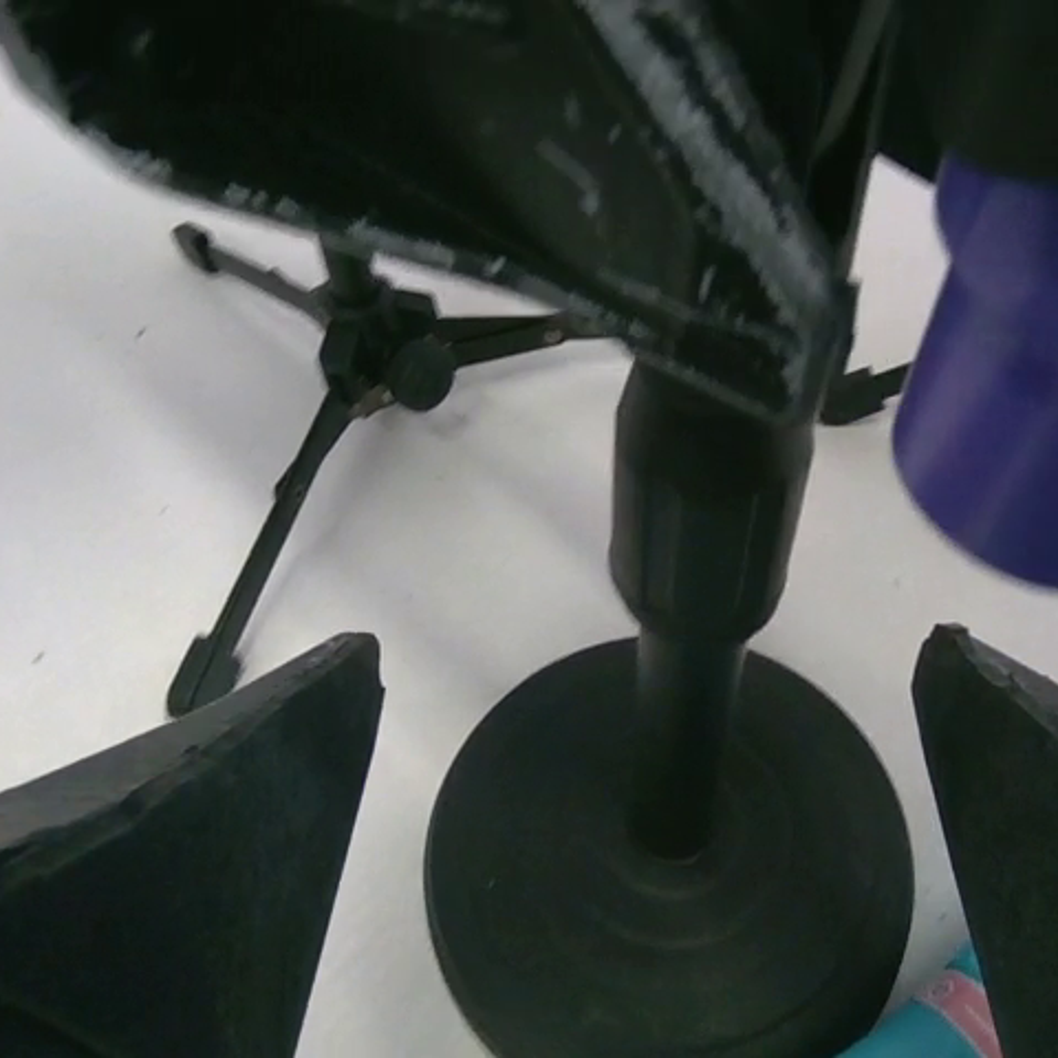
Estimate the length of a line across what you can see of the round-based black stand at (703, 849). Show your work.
Real span: about 10.8 cm
Edges: (428, 849), (909, 849)
Apparent span = 909 - 428 = 481 px
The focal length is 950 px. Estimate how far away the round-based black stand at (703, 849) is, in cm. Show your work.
Depth = focal length * real span / apparent span = 950 * 10.8 / 481 = 21.3 cm
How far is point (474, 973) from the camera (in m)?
0.20
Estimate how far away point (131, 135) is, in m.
0.09
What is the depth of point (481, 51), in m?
0.07
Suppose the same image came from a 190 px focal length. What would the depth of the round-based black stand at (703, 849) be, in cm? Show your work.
Depth = focal length * real span / apparent span = 190 * 10.8 / 481 = 4.3 cm
